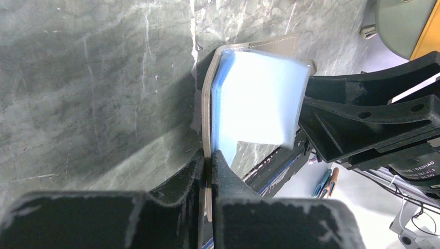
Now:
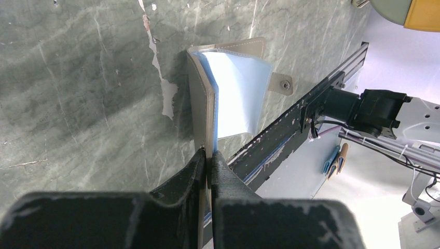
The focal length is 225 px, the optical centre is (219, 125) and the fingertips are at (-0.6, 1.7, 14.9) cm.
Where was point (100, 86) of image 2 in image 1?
[137, 92]
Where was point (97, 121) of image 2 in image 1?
[127, 131]
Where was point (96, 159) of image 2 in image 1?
[118, 174]
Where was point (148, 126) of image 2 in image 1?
[175, 140]
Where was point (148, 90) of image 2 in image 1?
[182, 100]
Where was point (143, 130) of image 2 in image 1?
[169, 144]
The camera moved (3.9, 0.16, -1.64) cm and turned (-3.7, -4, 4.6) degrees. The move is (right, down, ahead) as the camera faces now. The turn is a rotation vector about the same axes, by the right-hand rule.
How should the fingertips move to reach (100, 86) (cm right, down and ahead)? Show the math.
Match in image 1: (137, 92)
Lens distortion: small
Without the rotation = (137, 92) rotated by (3.7, 4, -4.6) degrees = (151, 84)
Disparity in x = 151 − 100 = 51 px
Pixels from centre = 151 − 219 = -68 px
Depth = (focal length × move right − pixels from centre × move ahead) ÷ disparity = (225 × 3.9 − (-68) × (-1.64)) ÷ 51 = (877.5 − 111.52) ÷ 51 = 765.98 ÷ 51 = 15.0 cm
Right of the camera = (x − centre x) × depth ÷ focal length = (100 − 219) × 15.0 ÷ 225 = -7.9 cm
Down from the camera = (y − centre y) × depth ÷ focal length = (86 − 125) × 15.0 ÷ 225 = -2.6 cm
From the fingertips = (right, down, depth) − fingertips = (-7.9, -2.6, 15.0) − (-0.6, 1.7, 14.9) = (-7.3, -4.3, 0.1) cm
Between the fingers? no
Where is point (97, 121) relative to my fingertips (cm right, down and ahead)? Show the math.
Match in image 1: (127, 131)
Lens distortion: small
Without the rotation = (127, 131) rotated by (3.7, 4, -4.6) degrees = (145, 123)
Disparity in x = 145 − 97 = 48 px
Pixels from centre = 145 − 219 = -74 px
Depth = (focal length × move right − pixels from centre × move ahead) ÷ disparity = (225 × 3.9 − (-74) × (-1.64)) ÷ 48 = (877.5 − 121.36) ÷ 48 = 756.14 ÷ 48 = 15.8 cm
Right of the camera = (x − centre x) × depth ÷ focal length = (97 − 219) × 15.8 ÷ 225 = -8.6 cm
Down from the camera = (y − centre y) × depth ÷ focal length = (121 − 125) × 15.8 ÷ 225 = -0.3 cm
From the fingertips = (right, down, depth) − fingertips = (-8.6, -0.3, 15.8) − (-0.6, 1.7, 14.9) = (-8.0, -2.0, 0.9) cm
Between the fingers? no
